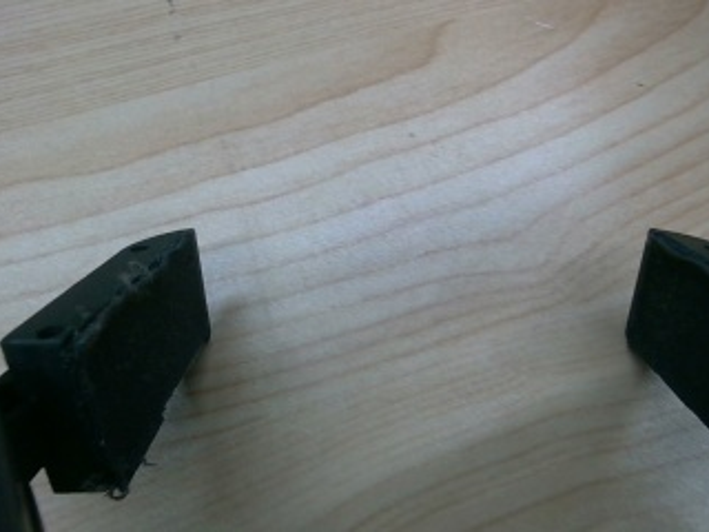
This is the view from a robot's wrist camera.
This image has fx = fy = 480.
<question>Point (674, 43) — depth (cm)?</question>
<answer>12.4 centimetres</answer>
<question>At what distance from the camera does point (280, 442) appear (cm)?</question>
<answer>9.0 centimetres</answer>
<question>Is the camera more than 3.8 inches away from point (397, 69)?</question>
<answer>yes</answer>
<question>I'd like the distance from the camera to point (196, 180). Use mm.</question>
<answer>115 millimetres</answer>
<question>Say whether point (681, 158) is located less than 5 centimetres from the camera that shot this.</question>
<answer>no</answer>
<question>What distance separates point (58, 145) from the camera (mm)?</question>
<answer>120 millimetres</answer>
